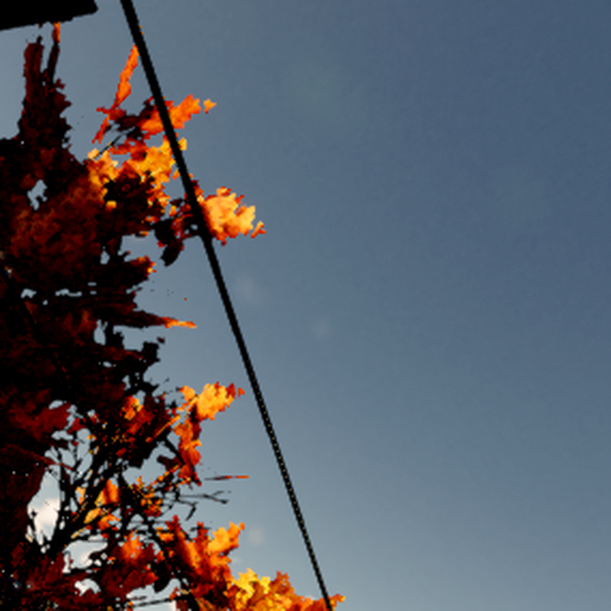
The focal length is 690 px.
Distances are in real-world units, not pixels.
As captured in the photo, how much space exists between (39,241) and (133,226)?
1.11 meters

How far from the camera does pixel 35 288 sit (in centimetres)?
763

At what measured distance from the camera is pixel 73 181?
25.0 ft

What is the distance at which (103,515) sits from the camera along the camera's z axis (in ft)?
38.2

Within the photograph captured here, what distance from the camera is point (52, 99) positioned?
8.26 meters

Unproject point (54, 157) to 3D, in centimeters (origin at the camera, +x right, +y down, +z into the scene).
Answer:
(-283, -163, 763)

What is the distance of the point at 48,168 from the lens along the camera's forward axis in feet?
25.2

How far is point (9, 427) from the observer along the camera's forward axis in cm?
705

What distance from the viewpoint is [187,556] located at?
447 inches

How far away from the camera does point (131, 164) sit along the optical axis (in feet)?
26.3

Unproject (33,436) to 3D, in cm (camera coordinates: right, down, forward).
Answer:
(-299, 143, 705)

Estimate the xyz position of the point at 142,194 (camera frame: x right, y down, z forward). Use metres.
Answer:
(-1.97, -1.29, 8.19)

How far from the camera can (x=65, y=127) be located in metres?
8.81
